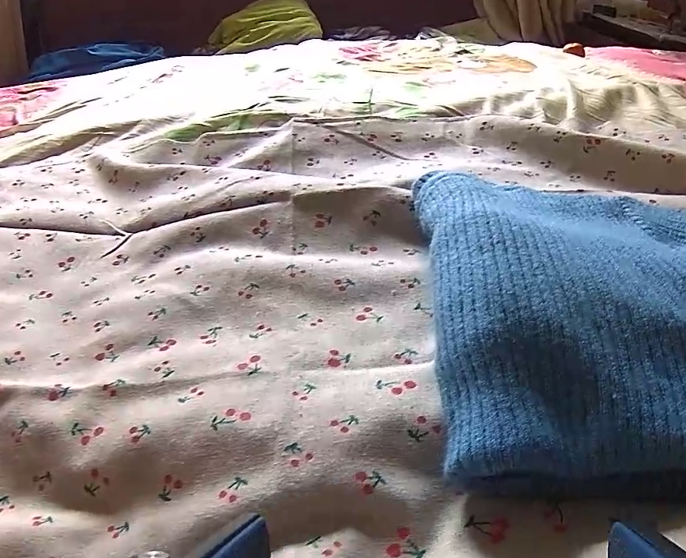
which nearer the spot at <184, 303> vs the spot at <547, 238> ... the spot at <547, 238>
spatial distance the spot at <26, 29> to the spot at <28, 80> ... 31.8cm
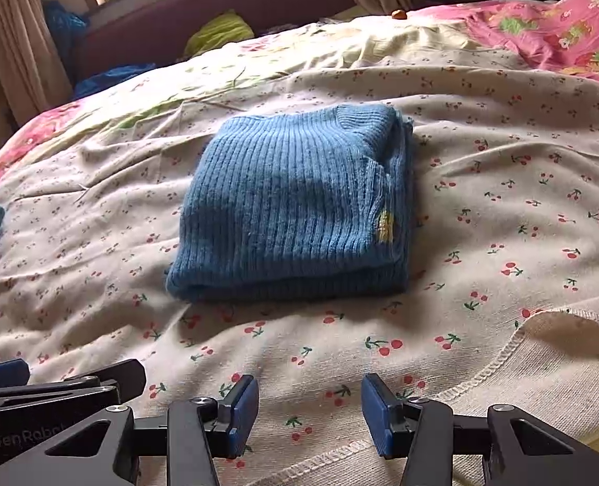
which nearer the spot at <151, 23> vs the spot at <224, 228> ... the spot at <224, 228>
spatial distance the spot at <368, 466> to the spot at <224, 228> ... 18.0cm
